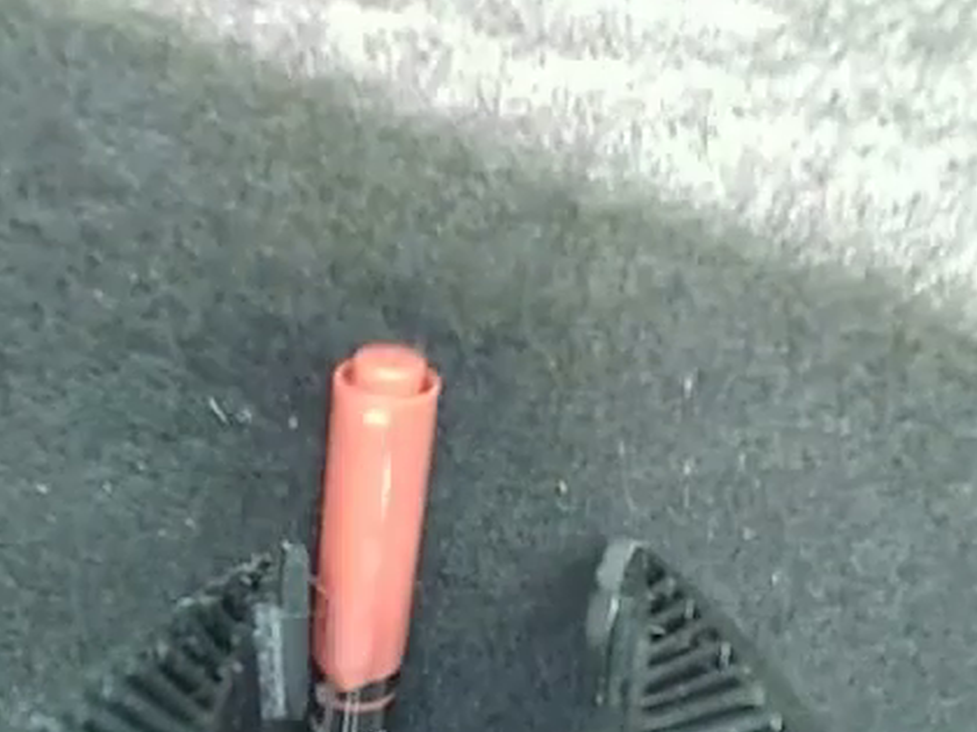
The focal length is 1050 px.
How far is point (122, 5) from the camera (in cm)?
11.6
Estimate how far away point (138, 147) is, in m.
0.12
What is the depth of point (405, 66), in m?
0.12
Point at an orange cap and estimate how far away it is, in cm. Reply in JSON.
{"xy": [387, 386], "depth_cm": 12.1}
